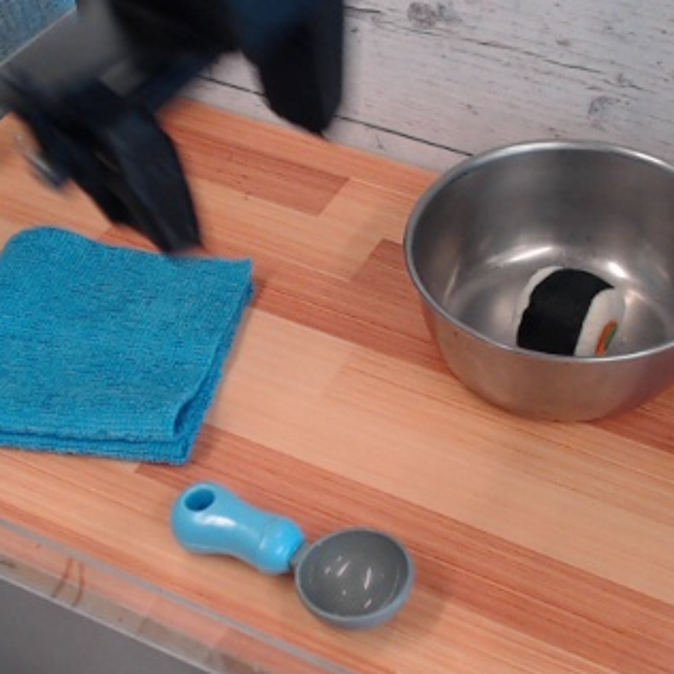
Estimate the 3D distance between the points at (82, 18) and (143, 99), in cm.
2.3
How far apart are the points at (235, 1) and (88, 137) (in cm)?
5.0
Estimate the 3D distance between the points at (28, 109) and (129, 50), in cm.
2.6
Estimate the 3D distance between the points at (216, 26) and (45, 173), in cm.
5.5
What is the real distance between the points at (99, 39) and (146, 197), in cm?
3.8
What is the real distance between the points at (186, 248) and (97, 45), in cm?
6.0
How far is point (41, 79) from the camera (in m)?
0.277
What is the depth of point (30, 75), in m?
0.279
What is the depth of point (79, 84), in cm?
29.2
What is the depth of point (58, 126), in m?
0.289
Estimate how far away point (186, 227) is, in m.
0.320
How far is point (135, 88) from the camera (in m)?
0.300
